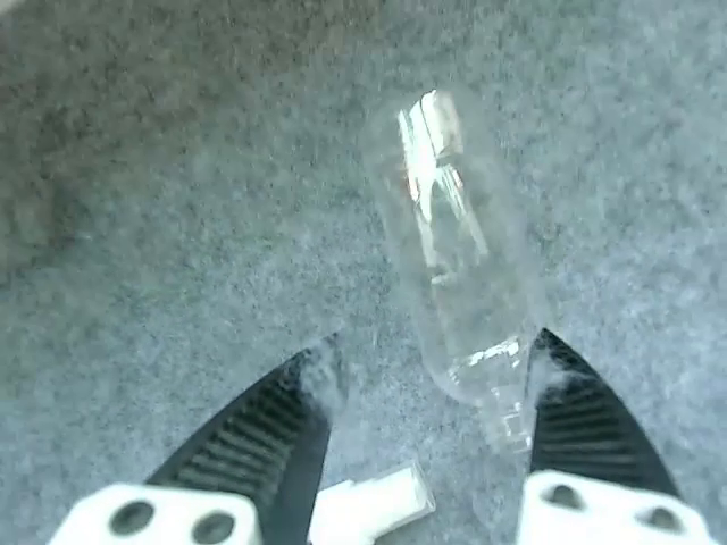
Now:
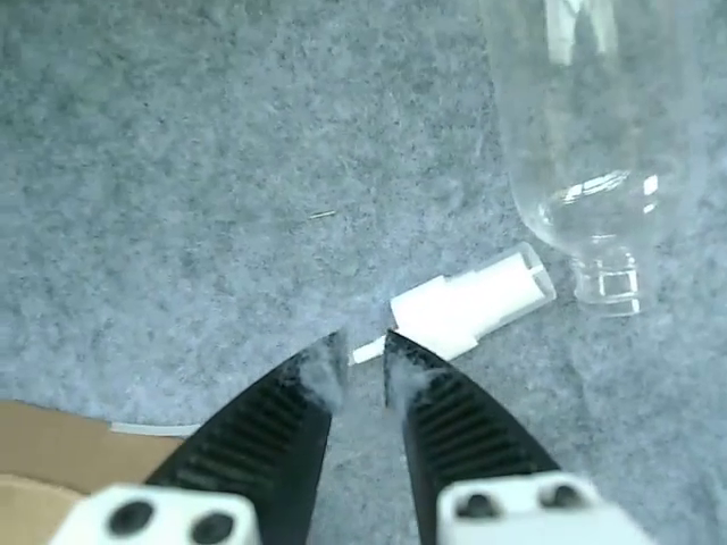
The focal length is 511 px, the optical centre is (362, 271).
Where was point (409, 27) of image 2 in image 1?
[319, 262]
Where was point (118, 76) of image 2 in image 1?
[126, 308]
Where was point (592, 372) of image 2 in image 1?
[494, 522]
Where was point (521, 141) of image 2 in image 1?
[406, 332]
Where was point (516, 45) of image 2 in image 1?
[392, 268]
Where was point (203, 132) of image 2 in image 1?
[182, 342]
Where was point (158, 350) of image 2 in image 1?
hidden
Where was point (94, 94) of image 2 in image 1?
[109, 321]
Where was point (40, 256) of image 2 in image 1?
[58, 444]
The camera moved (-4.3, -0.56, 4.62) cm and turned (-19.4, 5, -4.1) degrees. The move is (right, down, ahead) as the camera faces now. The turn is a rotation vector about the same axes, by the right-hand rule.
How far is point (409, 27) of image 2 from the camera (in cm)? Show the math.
Match in image 1: (319, 262)
Lens distortion: small
Without the rotation = (319, 262) rotated by (19.4, -5, 4.1) degrees = (276, 75)
Disparity in x = 276 - 409 = -133 px
Pixels from centre = 276 - 362 = -86 px
Depth = (focal length * move right - pixels from centre * move ahead) / disparity = (511 * (-4.3) - (-86) * 4.62) / (-133) = (-2197.3 - (-397.32)) / (-133) = -1799.98 / (-133) = 13.5 cm
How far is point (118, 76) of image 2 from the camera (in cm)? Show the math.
Match in image 1: (126, 308)
Lens distortion: small
Without the rotation = (126, 308) rotated by (19.4, -5, 4.1) degrees = (62, 109)
Disparity in x = 62 - 118 = -56 px
Pixels from centre = 62 - 362 = -300 px
Depth = (focal length * move right - pixels from centre * move ahead) / disparity = (511 * (-4.3) - (-300) * 4.62) / (-56) = (-2197.3 - (-1386)) / (-56) = -811.3 / (-56) = 14.5 cm
